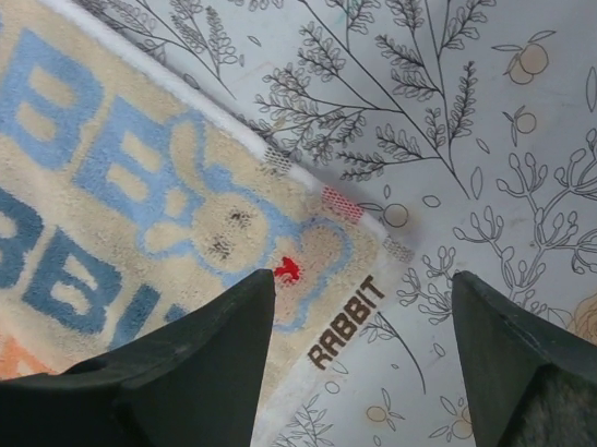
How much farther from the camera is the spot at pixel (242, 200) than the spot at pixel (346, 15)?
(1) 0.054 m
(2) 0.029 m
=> 2
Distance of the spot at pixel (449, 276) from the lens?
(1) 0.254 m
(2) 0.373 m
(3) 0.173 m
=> 3
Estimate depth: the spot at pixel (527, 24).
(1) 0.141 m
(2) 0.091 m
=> 1
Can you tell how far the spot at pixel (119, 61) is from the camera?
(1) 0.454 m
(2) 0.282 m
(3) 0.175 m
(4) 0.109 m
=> 3
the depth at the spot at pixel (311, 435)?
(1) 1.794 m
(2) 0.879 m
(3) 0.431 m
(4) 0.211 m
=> 4
